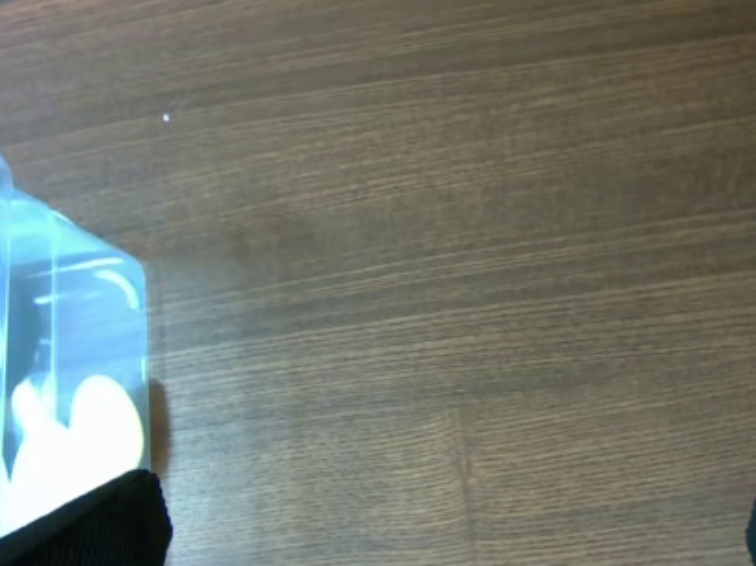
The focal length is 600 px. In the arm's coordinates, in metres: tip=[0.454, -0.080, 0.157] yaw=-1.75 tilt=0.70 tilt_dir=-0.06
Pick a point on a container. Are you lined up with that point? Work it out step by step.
Container: at (6, 295)
Spot straight below the gripper: (494, 469)
Gap right in the picture: about -0.163 m
Gap up in the picture: about 0.057 m
Picture right, in the arm's axes = (cos(yaw), sin(yaw)) = (cos(-1.75), sin(-1.75)) = (-0.178, -0.984)
Picture up, in the arm's axes = (-sin(yaw), cos(yaw)) = (0.984, -0.178)
Move = gap right * picture right + gap up * picture up = -0.163 * (-0.178, -0.984) + 0.057 * (0.984, -0.178) = (0.085, 0.150) m
New position = tip + move = (0.454, -0.080) + (0.085, 0.150) = (0.539, 0.070) m
Distance to move = sqrt(0.085^2 + 0.150^2) = 0.172 m
Lined up (within 0.02 m)? 0.172 >= 0.02, so no
